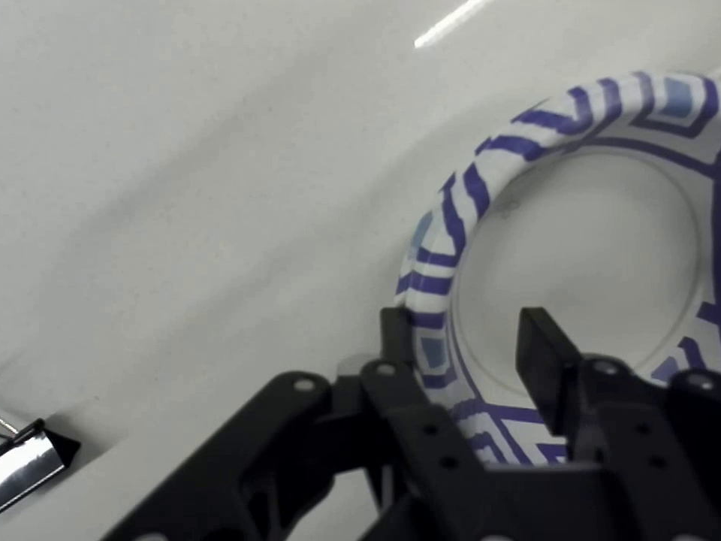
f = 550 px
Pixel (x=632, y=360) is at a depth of 234 mm.
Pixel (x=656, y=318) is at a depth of 229 mm.
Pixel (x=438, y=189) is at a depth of 199 mm.
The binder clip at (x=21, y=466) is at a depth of 195 mm.
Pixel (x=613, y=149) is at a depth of 198 mm.
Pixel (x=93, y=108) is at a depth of 172 mm.
